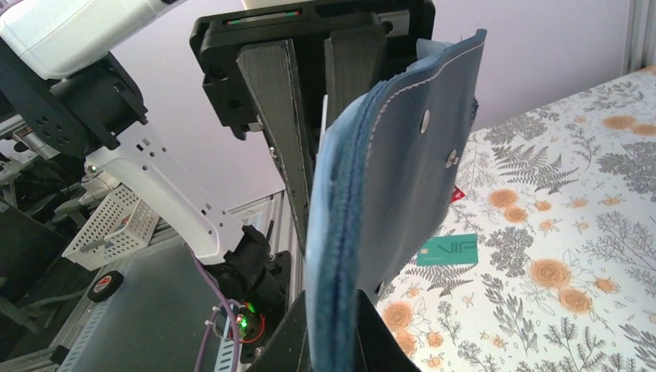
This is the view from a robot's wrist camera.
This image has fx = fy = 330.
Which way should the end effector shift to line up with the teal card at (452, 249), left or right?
Right!
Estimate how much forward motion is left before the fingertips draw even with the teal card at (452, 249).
Something like 0.336 metres.
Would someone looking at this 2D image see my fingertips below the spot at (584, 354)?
No.
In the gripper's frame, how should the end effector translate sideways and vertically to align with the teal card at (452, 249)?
Move 0.170 metres to the right and 0.219 metres down.
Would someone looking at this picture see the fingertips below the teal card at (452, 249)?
Yes.
